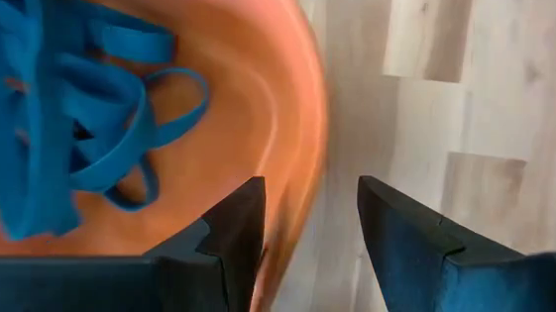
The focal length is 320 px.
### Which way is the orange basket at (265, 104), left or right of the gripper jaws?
left

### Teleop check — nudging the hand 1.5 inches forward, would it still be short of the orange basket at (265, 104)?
yes

